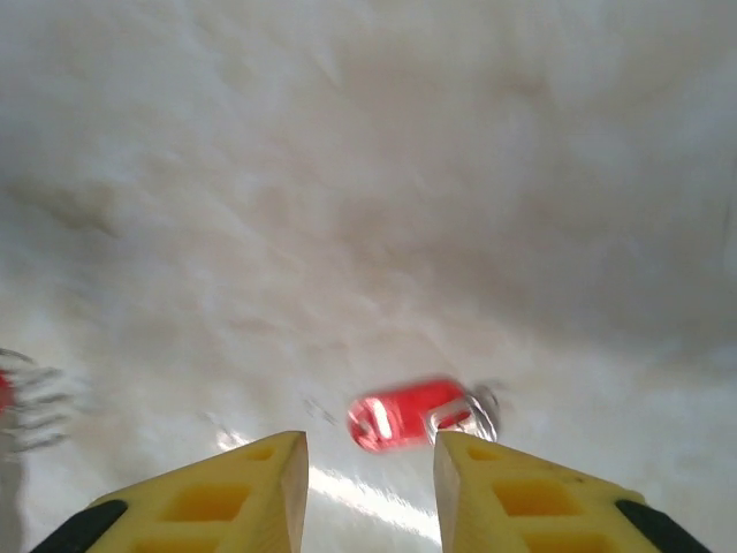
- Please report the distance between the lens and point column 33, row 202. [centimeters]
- 24.7 centimeters.
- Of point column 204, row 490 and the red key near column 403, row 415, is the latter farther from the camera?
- Yes.
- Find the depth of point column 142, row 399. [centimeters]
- 22.0 centimeters.
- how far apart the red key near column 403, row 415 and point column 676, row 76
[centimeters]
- 15.7 centimeters.
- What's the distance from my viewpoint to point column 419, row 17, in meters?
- 0.184 meters.
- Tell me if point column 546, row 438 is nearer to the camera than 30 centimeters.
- Yes.
